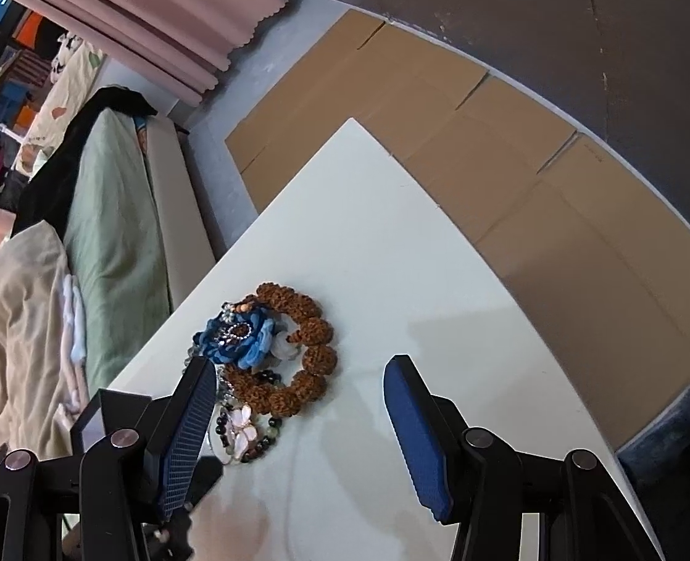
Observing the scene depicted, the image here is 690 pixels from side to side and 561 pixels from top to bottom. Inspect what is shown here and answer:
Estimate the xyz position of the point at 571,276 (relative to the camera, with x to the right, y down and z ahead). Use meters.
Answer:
(0.368, -0.003, 0.538)

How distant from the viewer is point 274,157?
1068mm

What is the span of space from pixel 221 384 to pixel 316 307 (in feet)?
0.34

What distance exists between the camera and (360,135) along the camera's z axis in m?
0.26

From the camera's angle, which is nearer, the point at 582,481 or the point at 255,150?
the point at 582,481

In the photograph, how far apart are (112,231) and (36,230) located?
0.22 m

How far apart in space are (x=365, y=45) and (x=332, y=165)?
3.066 feet

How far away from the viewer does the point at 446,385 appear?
18.2 centimetres

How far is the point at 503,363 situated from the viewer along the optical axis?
16.7 centimetres

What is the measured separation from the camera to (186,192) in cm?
103.9

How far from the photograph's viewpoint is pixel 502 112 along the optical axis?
67.5 centimetres

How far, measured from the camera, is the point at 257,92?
49.07 inches

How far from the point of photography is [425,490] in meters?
0.08

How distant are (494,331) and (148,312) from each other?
59.6cm

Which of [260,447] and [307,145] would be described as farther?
[307,145]

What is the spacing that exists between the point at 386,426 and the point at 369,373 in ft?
0.10

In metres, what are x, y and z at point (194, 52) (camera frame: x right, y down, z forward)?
(-0.581, -0.920, 1.242)

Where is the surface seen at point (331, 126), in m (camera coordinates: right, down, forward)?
(-0.028, -0.409, 0.958)

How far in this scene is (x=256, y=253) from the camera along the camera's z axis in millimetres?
298

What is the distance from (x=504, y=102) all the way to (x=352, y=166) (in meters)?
0.61

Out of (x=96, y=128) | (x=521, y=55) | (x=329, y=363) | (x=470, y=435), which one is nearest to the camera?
(x=470, y=435)

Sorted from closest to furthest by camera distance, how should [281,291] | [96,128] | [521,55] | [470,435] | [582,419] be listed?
[470,435], [582,419], [281,291], [521,55], [96,128]

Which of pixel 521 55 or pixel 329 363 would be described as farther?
pixel 521 55
